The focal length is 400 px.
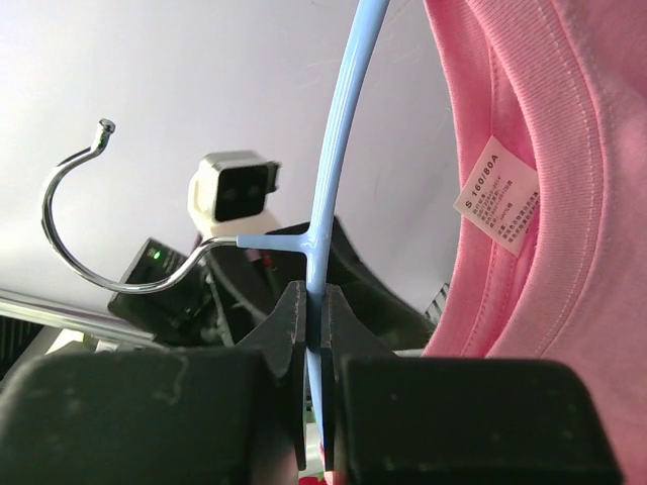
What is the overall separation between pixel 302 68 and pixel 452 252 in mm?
421

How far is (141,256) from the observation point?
0.286m

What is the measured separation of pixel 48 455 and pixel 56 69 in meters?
0.667

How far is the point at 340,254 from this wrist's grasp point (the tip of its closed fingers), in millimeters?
120

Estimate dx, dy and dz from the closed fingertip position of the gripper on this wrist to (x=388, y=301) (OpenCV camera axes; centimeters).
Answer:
(4.2, 1.9, 9.7)

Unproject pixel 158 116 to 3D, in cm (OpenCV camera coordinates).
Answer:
(-24.6, -18.4, 57.9)

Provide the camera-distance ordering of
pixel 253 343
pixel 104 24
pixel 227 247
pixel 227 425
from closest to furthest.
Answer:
pixel 227 425 < pixel 253 343 < pixel 227 247 < pixel 104 24

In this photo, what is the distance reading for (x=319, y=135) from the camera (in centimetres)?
61.2

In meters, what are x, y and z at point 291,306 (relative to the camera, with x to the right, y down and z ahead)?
(-0.009, 0.018, 0.113)

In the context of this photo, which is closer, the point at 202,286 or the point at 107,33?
the point at 202,286

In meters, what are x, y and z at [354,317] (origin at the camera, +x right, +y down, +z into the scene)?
(0.008, 0.020, 0.105)

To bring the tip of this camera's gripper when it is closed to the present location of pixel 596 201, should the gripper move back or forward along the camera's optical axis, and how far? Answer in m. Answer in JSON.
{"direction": "back", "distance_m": 0.027}

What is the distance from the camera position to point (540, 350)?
14.6 centimetres

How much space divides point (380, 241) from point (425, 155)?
17.2cm

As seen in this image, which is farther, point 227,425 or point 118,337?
point 118,337

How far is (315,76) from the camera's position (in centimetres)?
57.1

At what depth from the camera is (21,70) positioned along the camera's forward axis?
535 millimetres

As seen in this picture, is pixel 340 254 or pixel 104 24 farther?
pixel 104 24

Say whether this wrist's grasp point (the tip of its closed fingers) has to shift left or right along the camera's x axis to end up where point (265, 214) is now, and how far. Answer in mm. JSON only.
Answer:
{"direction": "left", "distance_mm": 41}

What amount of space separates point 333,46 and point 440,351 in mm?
504

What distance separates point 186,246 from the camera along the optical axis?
0.684 m

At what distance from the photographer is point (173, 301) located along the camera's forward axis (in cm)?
29.6

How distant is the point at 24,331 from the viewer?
2211mm

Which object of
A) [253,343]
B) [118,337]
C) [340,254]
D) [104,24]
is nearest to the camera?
[253,343]

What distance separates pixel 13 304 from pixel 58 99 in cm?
34.3

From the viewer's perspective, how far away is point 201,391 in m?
0.032

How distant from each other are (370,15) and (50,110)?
0.633 meters
